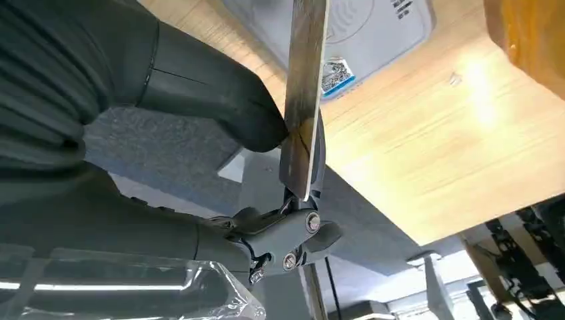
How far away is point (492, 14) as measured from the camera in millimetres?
191

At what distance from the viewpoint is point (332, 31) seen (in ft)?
0.513

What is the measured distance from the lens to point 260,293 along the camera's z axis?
38.64 inches

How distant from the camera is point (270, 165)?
1.364 meters
